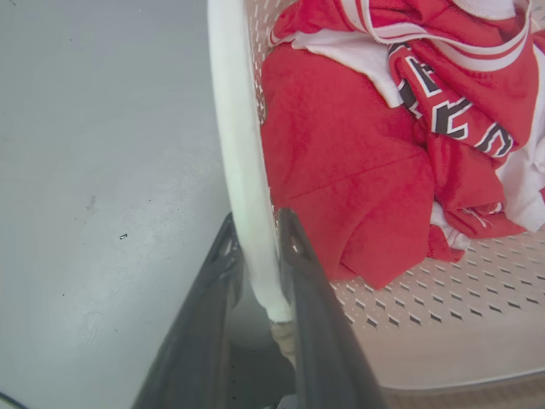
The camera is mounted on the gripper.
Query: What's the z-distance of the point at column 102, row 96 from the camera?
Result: 36.6 cm
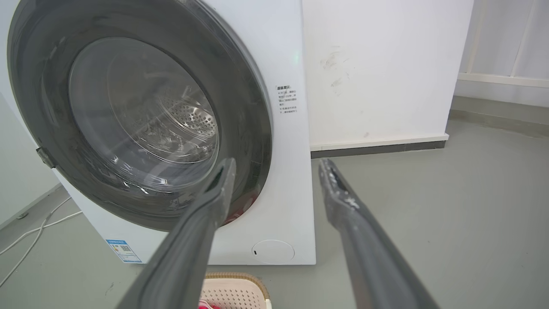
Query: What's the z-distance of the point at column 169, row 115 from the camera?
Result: 45.1 cm
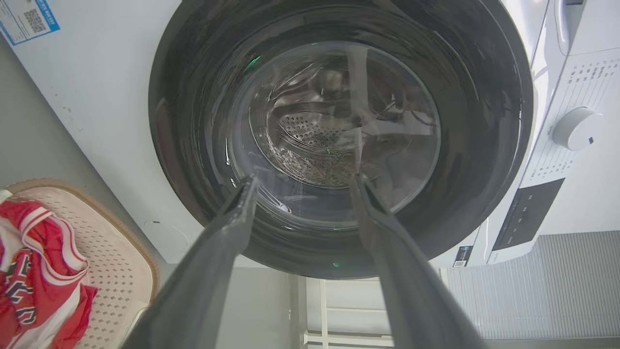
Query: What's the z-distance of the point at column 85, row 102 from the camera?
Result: 37.2 cm
